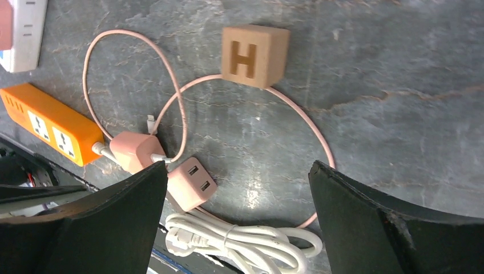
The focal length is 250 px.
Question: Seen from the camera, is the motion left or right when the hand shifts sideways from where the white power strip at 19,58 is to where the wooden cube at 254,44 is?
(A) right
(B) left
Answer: A

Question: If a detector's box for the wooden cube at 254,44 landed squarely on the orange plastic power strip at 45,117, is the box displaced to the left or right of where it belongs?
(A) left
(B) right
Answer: A

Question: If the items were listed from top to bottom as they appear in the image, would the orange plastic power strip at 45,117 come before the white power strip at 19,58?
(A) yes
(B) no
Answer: B

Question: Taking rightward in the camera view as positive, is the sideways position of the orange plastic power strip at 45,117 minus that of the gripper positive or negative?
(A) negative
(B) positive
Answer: A

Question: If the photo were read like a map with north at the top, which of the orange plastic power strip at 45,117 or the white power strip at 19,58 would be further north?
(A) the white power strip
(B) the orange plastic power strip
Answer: A

